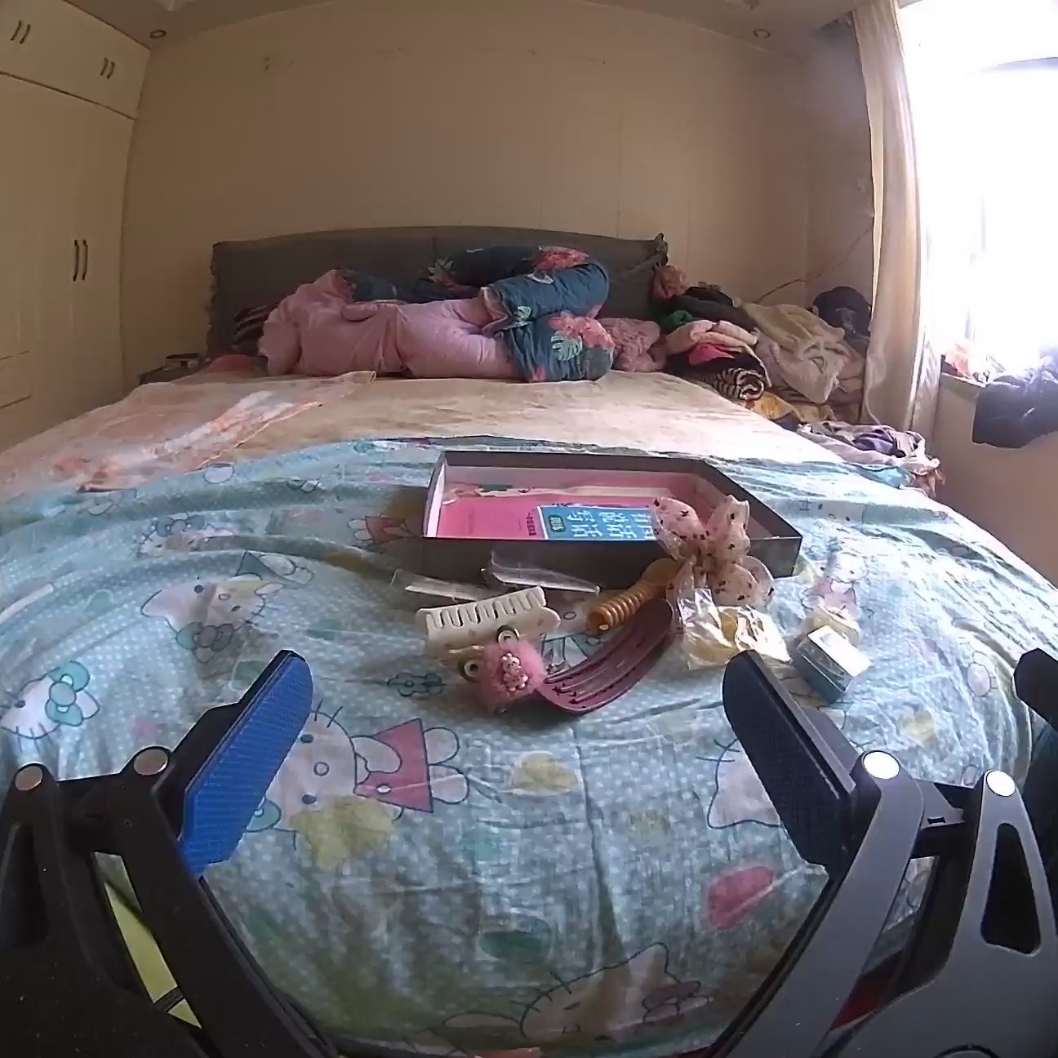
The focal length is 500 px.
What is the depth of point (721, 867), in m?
0.164
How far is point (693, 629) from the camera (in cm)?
28.3
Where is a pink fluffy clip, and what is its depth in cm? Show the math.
Position in the image: (513, 672)
Edges: (478, 683), (542, 660)
Apparent size = sqrt((542 - 478)**2 + (683 - 660)**2) = 68 px
Physical size ~ 3.4 cm
Distance = focal length * physical size / apparent size = 500 * 3.4 / 68 = 25.0 cm
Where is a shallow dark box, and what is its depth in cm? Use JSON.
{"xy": [613, 565], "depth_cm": 34.8}
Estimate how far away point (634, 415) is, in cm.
99.0
